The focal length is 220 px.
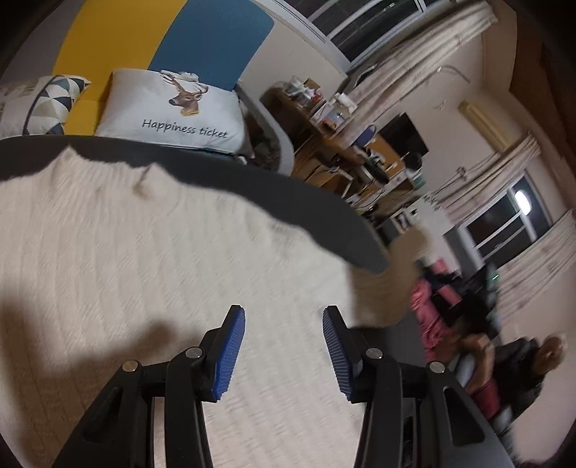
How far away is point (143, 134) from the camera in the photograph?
1.458 ft

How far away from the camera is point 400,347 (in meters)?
0.383

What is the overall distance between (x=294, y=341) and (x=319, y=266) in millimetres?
135

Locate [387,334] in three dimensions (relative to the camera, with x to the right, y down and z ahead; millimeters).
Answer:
(199, 160, 370)

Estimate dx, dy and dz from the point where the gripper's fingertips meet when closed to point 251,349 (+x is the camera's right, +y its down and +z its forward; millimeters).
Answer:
(-29, 53, 54)

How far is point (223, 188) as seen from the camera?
0.967 ft

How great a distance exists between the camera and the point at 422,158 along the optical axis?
7.259 feet

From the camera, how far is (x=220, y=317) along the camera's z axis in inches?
7.16

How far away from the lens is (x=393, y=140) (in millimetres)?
1896

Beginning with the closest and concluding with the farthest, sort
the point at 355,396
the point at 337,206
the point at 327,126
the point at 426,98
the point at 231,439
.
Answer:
the point at 355,396
the point at 231,439
the point at 337,206
the point at 327,126
the point at 426,98

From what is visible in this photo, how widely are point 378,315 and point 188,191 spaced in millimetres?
363

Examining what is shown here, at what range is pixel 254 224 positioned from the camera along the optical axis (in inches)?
10.98

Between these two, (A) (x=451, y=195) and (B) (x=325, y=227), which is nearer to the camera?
(B) (x=325, y=227)

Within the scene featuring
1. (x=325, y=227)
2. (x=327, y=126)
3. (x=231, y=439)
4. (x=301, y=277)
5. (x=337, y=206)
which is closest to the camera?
(x=231, y=439)

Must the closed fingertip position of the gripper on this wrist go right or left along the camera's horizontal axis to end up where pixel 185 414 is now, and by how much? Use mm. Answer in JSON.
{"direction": "left", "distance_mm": 27}

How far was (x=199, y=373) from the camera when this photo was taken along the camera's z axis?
0.067 meters

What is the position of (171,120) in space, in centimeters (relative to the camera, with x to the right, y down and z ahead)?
(-31.1, -36.5, 48.3)

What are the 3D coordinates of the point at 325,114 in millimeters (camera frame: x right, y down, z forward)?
(237, -771, 1058)

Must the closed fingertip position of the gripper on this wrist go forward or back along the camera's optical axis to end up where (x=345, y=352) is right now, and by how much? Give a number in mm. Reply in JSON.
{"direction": "back", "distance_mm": 54}

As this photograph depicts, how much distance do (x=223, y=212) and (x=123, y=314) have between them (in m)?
0.164

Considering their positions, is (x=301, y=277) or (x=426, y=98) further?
(x=426, y=98)

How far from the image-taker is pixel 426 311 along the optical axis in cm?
75.7

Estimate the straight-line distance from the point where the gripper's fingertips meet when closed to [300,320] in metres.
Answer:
0.119

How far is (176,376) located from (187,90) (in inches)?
29.11

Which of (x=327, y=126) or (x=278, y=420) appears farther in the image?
(x=327, y=126)

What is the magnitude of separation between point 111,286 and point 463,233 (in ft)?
9.865

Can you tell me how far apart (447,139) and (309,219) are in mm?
2885
